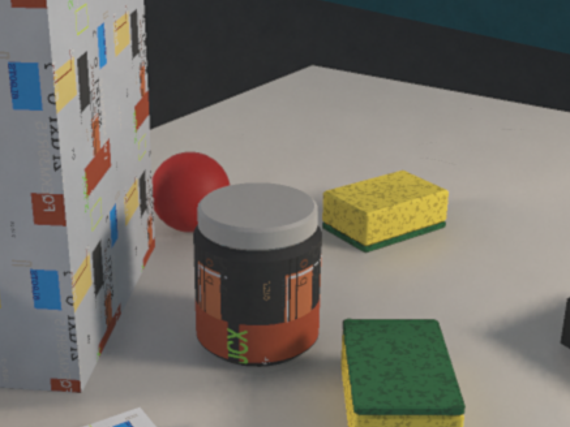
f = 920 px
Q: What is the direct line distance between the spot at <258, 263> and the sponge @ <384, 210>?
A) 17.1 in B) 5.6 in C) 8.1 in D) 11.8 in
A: C
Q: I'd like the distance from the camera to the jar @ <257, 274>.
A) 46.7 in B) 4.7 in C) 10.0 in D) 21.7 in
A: D
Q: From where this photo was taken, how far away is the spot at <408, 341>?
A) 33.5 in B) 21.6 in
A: B
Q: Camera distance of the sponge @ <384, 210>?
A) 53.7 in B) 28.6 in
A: B
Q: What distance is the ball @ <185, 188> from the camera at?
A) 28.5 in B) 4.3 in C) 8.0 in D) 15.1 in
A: A
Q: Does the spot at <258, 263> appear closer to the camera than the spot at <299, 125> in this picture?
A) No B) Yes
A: B
